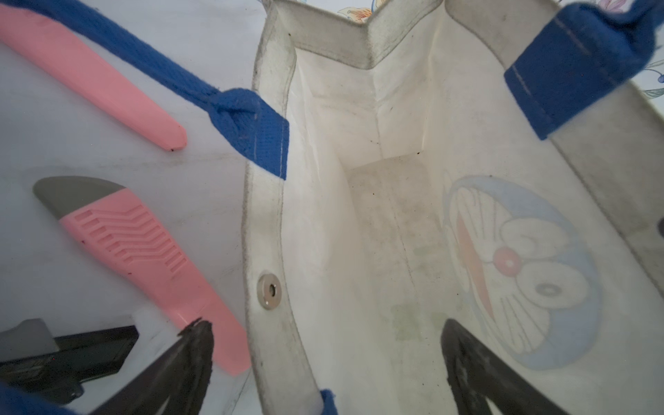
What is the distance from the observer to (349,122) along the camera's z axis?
202mm

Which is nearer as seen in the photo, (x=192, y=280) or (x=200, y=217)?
(x=192, y=280)

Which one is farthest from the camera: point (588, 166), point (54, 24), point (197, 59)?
point (197, 59)

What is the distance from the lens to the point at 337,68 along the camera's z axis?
0.527 ft

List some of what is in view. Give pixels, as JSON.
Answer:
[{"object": "pouch", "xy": [377, 215]}]

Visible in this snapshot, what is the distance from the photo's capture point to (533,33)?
115 mm

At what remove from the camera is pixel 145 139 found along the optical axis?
6.55 inches

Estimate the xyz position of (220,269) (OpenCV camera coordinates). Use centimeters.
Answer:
(-8.5, 5.0, 18.3)

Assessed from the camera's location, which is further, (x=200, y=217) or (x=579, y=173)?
(x=200, y=217)

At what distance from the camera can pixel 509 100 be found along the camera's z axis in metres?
0.14

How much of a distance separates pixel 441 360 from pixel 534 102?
0.19m

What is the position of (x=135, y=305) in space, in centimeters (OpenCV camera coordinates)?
(-11.4, 5.7, 13.7)

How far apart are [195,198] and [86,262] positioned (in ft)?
0.23

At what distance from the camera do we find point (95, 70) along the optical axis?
0.473 feet

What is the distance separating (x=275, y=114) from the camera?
4.89 inches

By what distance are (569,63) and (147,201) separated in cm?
24.4

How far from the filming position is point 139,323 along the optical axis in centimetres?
13.6

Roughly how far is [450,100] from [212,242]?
0.691 feet
